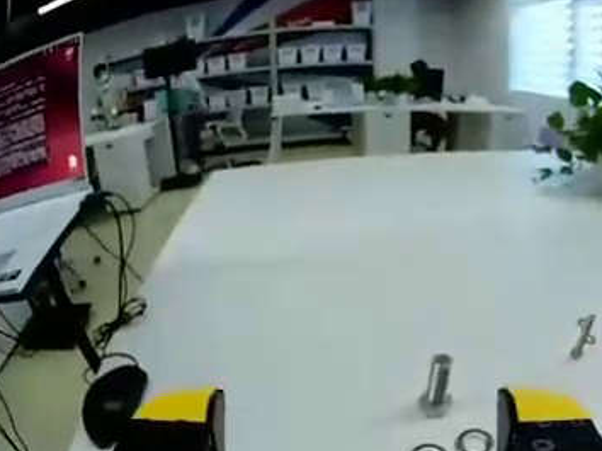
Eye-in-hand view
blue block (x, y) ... no blue block in this image
far object the bench near (x=349, y=262) vs point (x=543, y=46) ... point (x=543, y=46)
thick stud (x, y) ... (x=436, y=380)
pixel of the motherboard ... not visible
point (x=266, y=196) distance to camera (inches) ... 37
